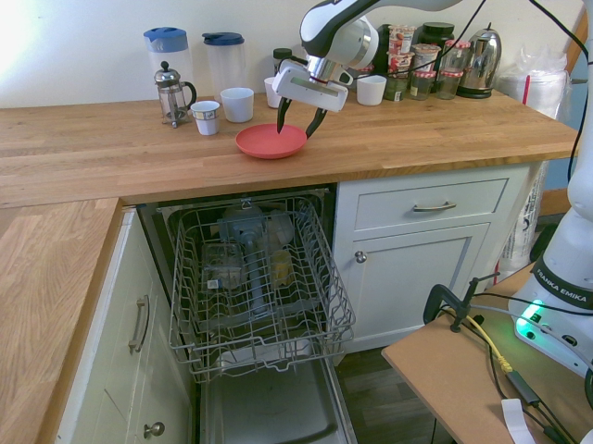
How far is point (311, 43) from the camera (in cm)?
74.0
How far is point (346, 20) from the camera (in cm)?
68.8
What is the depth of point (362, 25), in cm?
76.9
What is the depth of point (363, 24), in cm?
77.2
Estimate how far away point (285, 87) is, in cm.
89.8
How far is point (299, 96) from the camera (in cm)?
92.5
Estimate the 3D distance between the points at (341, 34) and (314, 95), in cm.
21.5
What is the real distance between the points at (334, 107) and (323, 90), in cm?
6.1
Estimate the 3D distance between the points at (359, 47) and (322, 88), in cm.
17.8
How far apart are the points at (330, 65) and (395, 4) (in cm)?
24.7
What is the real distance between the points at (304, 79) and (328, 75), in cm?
6.0
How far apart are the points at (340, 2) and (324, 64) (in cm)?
18.7
